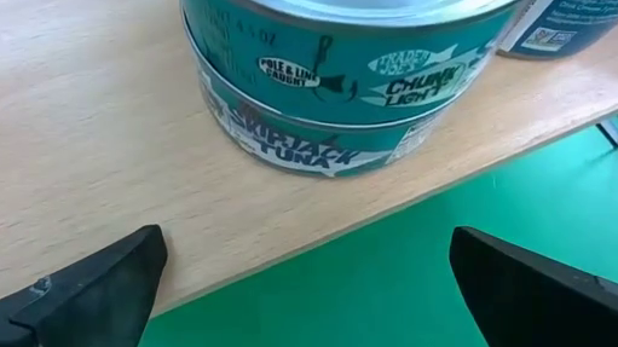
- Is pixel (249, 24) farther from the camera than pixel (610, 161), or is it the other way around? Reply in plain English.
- The more distant is pixel (610, 161).
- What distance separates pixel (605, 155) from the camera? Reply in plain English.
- About 0.317 m.
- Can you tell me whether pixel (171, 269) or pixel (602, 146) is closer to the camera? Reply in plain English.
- Going with pixel (171, 269).
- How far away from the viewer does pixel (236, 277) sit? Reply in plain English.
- It's about 0.111 m away.
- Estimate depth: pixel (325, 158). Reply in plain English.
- The camera is 0.109 m from pixel (325, 158).
